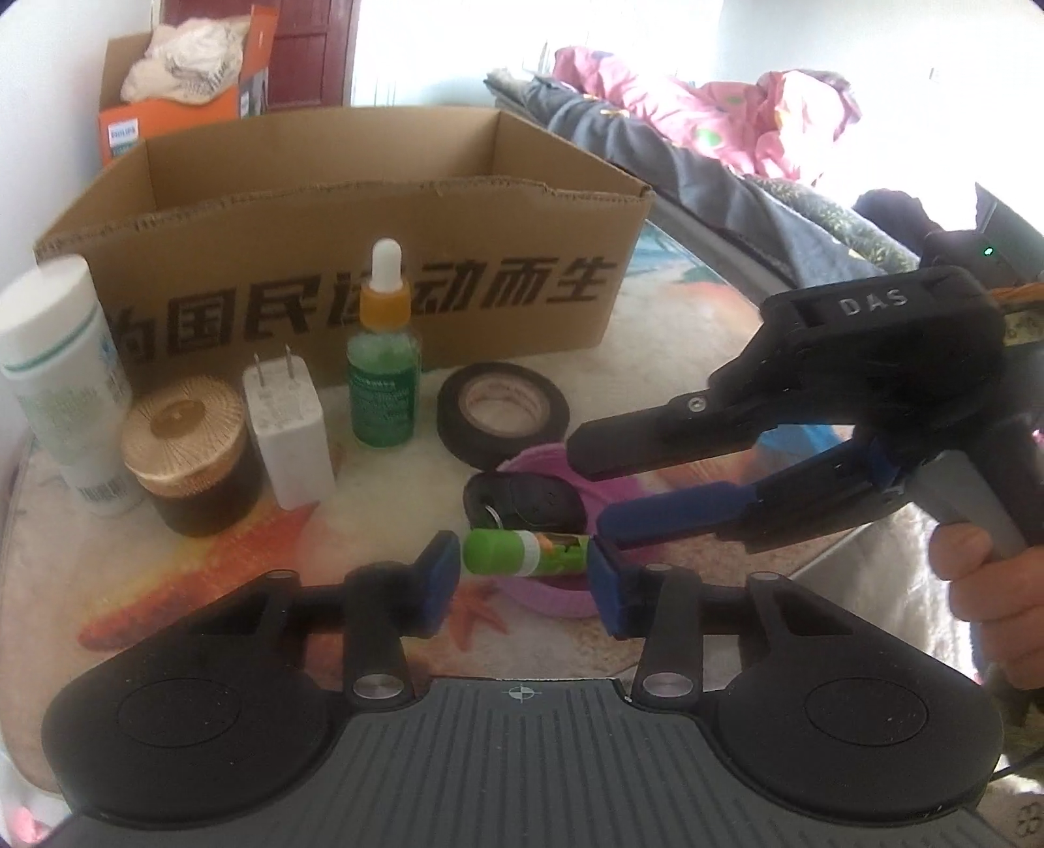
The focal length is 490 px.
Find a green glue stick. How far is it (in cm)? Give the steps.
Location: (523, 554)
Edges: (524, 577), (526, 530)
Apparent size = sqrt((526 - 524)^2 + (577 - 530)^2) = 47 px
Actual size ≈ 1.5 cm
Depth = focal length * actual size / apparent size = 490 * 1.5 / 47 = 15.6 cm
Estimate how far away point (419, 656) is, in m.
0.16
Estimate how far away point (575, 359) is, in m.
0.30
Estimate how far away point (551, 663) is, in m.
0.17
